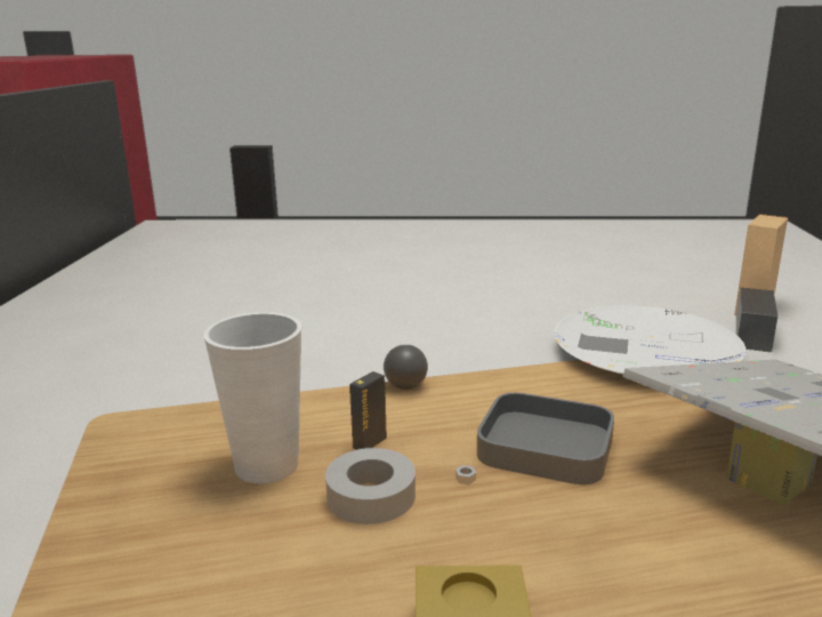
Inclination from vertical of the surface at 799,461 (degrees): 0
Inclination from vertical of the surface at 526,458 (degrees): 0
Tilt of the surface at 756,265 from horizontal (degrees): 90
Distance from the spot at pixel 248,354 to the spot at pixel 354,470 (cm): 11.0
